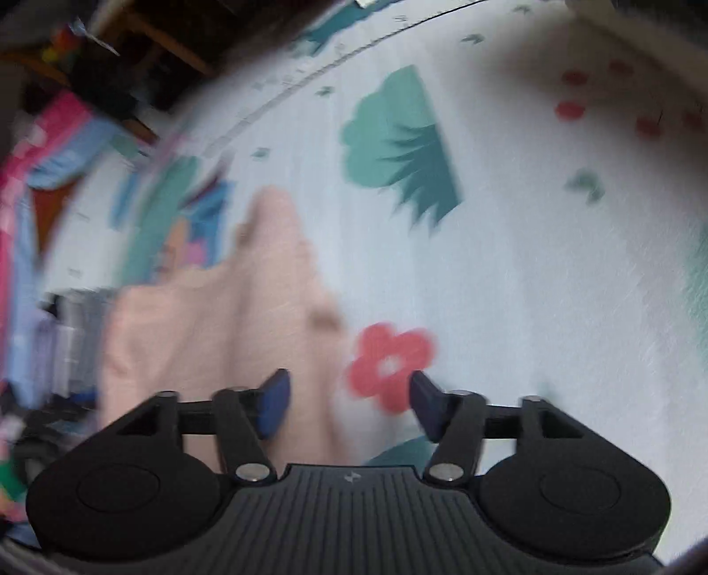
How far away does the mat @ (531, 266) sit from the point where this was shot? Roughly is fine.
=> about 16 centimeters
What's the distance from my viewpoint to the spot at pixel (173, 44)? Roughly is fine.
=> about 64 centimeters
What's the camera's distance to the spot at pixel (532, 231)? Roughly is fine.
=> about 17 centimeters
I want to know how far the spot at pixel (395, 237) is from the camera. Roughly is fine.
=> about 22 centimeters
Where along the depth axis is the spot at pixel (90, 293), counting from the camera? Roughly is fine.
=> about 53 centimeters
how far between the spot at pixel (314, 71) and the mat @ (531, 266)
Roughly is fine.
=> about 41 centimeters
If you measured straight from the spot at pixel (395, 237) to the spot at pixel (173, 44) with a ruler, what would you get? Roughly is fine.
=> about 98 centimeters
From this vantage point, how far off is the spot at pixel (314, 71)? Roughly is fine.
=> about 39 centimeters
